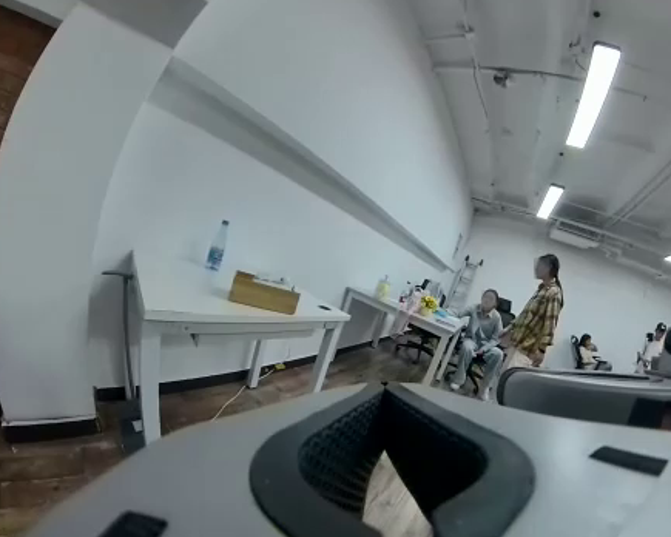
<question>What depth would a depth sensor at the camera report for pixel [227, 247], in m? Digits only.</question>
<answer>1.153</answer>
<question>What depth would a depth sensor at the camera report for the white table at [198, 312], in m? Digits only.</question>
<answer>0.559</answer>
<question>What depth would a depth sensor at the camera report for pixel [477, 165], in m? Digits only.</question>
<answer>2.947</answer>
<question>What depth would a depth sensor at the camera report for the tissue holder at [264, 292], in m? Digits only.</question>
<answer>0.745</answer>
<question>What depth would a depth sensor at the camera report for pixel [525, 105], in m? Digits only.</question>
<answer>1.675</answer>
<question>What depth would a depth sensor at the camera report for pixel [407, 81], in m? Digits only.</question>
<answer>1.473</answer>
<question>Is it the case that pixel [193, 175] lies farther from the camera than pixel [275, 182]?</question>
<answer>no</answer>
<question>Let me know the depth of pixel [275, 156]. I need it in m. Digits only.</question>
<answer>1.171</answer>
